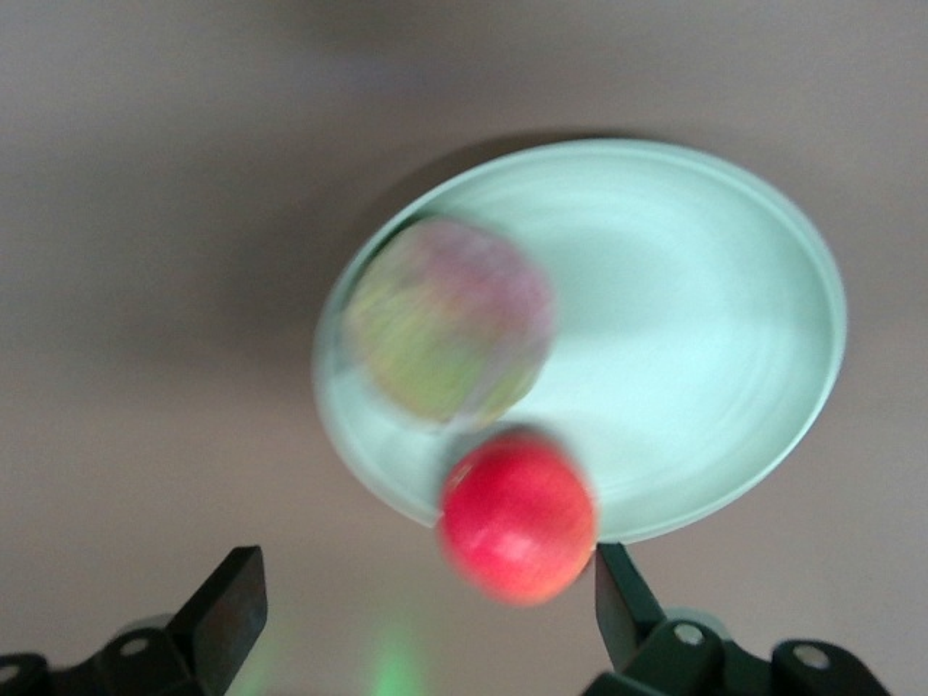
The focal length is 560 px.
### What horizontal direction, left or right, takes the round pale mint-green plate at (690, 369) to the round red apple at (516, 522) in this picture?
Left

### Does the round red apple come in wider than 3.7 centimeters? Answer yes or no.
Yes

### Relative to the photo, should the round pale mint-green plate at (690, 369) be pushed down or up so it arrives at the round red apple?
Down

